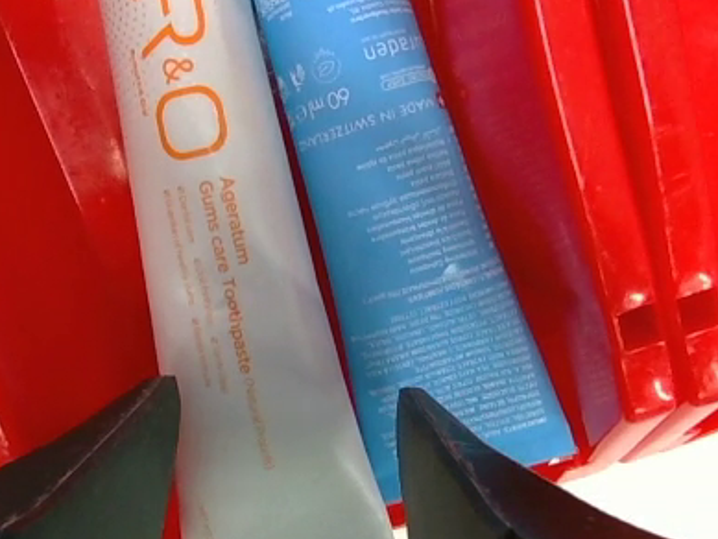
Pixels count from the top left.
Q1. Estimate depth: the spot at pixel (650, 488). [m] Round it.
A1. 0.22 m

Q2. Tell me how far into the scene the spot at pixel (277, 215) sits, measured from the camera. [m] Round it.
A2. 0.15 m

Q3. Determine whether the spot at pixel (632, 102) or the spot at pixel (281, 425) is closer to the camera.
A3. the spot at pixel (632, 102)

